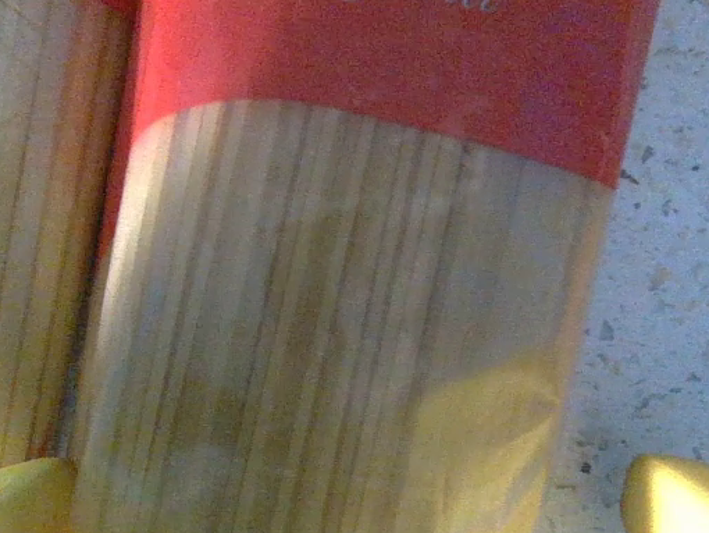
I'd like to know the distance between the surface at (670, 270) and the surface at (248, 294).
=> about 7.7 cm
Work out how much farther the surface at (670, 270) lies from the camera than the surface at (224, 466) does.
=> about 2.8 cm
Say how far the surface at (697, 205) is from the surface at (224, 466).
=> about 9.4 cm
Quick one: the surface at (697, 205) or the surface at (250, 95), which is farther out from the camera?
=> the surface at (697, 205)
